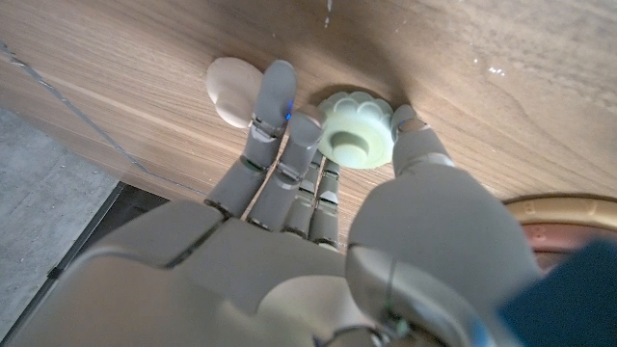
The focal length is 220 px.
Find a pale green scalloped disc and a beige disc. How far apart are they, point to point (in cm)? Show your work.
Pale green scalloped disc: pixel (356, 133), depth ≈ 12.8 cm
Beige disc: pixel (232, 92), depth ≈ 13.9 cm
Offset across the image ≈ 8.2 cm
Depth offset = 13.9 − 12.8 = 1.1 cm
Total distance = √(offset across the image² + depth offset²) = √(8.2² + 1.1²) = 8.3 cm
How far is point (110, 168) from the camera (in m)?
0.561
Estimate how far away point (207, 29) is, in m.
0.129
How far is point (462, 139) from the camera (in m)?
0.140
